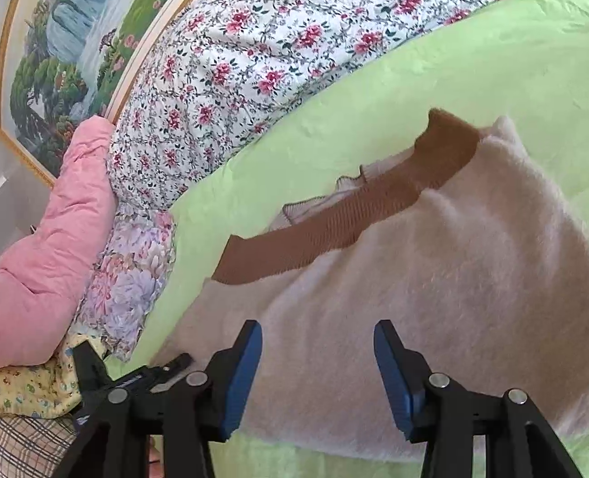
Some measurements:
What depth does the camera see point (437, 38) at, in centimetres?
30.7
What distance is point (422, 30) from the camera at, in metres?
0.313
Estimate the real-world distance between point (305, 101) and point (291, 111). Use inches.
1.4
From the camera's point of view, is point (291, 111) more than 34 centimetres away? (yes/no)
Yes.
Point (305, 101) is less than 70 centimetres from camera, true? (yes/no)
Yes.
